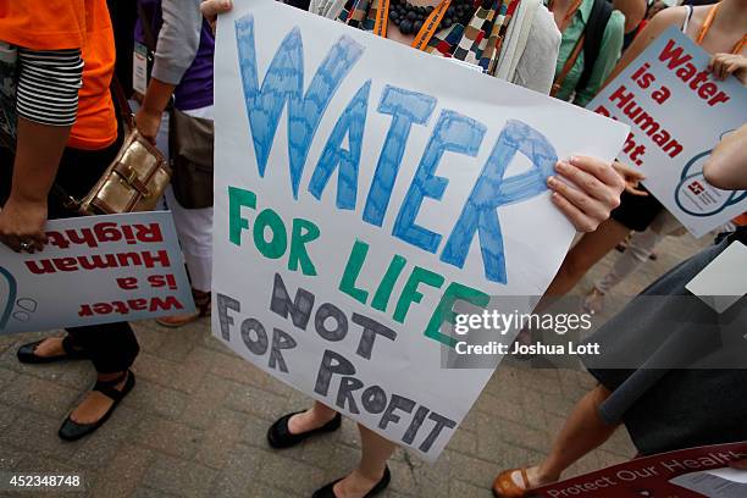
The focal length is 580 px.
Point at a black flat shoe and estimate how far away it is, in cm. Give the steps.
Pixel: (109, 392)
Edge pixels: (65, 440), (133, 374)
Span in the image = sqrt((133 - 65)**2 + (440 - 374)**2) = 95 px
True span ~ 22.1 cm
Depth = focal length * true span / span in the image = 580 * 22.1 / 95 = 134.9 cm
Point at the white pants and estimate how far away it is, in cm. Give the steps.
Pixel: (191, 219)
Edge pixels: (166, 114), (203, 289)
Span in the image = sqrt((203 - 166)**2 + (289 - 114)**2) = 179 px
True span ~ 48.7 cm
Depth = focal length * true span / span in the image = 580 * 48.7 / 179 = 157.8 cm
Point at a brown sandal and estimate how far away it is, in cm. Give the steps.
Pixel: (189, 319)
Edge pixels: (164, 326), (210, 298)
Span in the image = sqrt((210 - 164)**2 + (326 - 298)**2) = 54 px
True span ~ 16.0 cm
Depth = focal length * true span / span in the image = 580 * 16.0 / 54 = 171.9 cm
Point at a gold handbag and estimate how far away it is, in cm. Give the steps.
Pixel: (127, 173)
Edge pixels: (115, 212), (123, 90)
Span in the image = sqrt((123 - 115)**2 + (212 - 90)**2) = 122 px
True span ~ 24.0 cm
Depth = focal length * true span / span in the image = 580 * 24.0 / 122 = 114.1 cm
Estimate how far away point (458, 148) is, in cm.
81.3
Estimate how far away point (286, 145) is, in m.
0.879
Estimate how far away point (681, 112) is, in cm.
132.8
